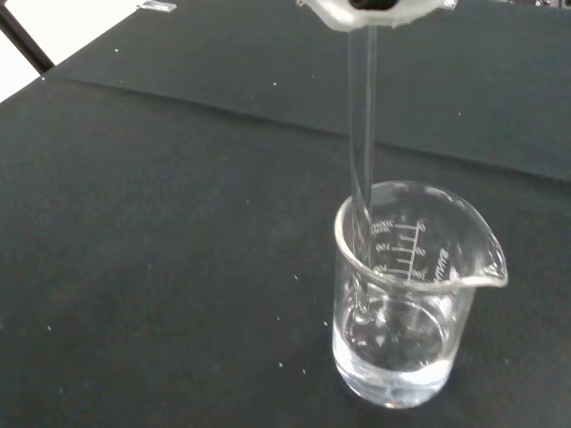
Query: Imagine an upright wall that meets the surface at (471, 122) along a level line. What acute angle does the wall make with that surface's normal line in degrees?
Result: 0
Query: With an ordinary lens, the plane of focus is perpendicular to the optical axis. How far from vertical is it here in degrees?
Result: 43
